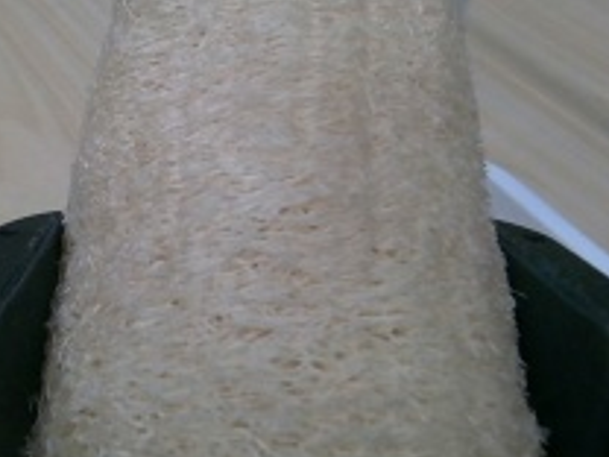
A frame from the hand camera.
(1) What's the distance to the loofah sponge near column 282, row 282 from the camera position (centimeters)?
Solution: 5.7 centimeters.
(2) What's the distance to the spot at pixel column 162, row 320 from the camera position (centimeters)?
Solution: 5.7 centimeters.
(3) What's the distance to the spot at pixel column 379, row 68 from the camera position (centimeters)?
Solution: 6.9 centimeters.
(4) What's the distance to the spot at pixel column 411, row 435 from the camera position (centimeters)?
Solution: 5.4 centimeters.
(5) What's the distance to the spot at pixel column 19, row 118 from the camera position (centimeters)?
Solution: 21.3 centimeters.
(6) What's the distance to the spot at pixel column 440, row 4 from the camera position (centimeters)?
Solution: 7.9 centimeters.
